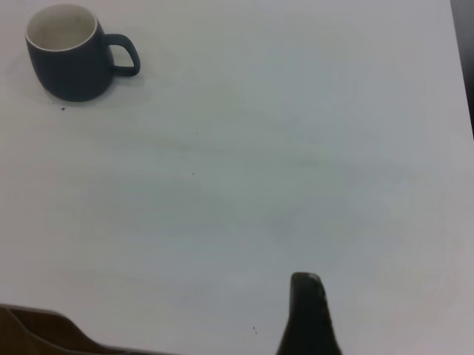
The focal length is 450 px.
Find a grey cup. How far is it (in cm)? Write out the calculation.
Pixel: (71, 66)
Edge pixels: (35, 73), (104, 33)
Apparent size = √((104 - 35)² + (73 - 33)²) = 80 px
Physical size ≈ 9.9 cm
Distance = focal length × physical size / apparent size = 450 × 9.9 / 80 = 55.7 cm
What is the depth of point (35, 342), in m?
0.442
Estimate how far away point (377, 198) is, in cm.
52.4
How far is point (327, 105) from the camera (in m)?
0.586
